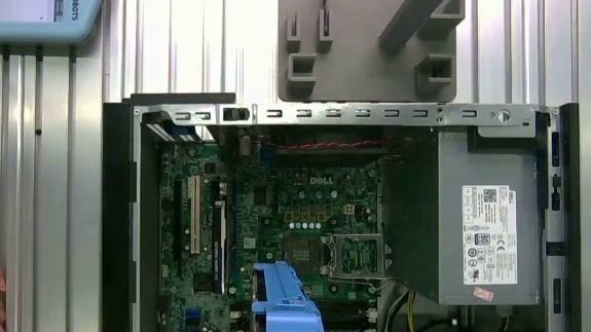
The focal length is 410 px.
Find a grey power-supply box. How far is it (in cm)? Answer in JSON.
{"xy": [483, 222], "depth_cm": 31.8}
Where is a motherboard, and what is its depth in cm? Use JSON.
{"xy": [272, 213], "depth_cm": 45.9}
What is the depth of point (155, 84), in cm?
48.3
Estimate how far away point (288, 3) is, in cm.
47.6
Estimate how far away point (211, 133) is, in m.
0.403
